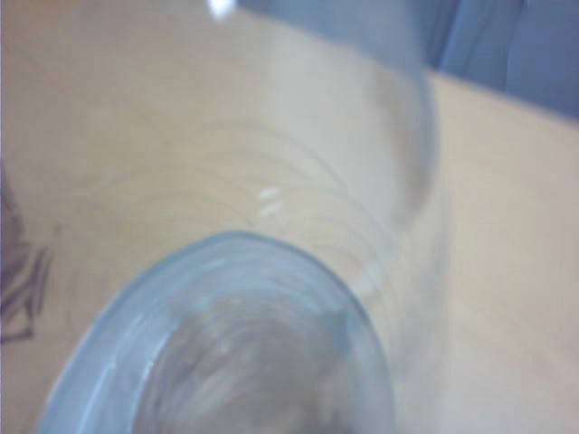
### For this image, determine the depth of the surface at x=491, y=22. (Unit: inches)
60.3 in

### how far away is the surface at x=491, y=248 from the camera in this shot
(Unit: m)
0.330 m

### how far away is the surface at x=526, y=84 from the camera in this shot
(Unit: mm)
1564 mm

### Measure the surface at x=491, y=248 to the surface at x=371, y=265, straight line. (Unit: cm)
10.6 cm

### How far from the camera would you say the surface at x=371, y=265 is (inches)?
11.9 in

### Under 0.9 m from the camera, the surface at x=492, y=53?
Nope

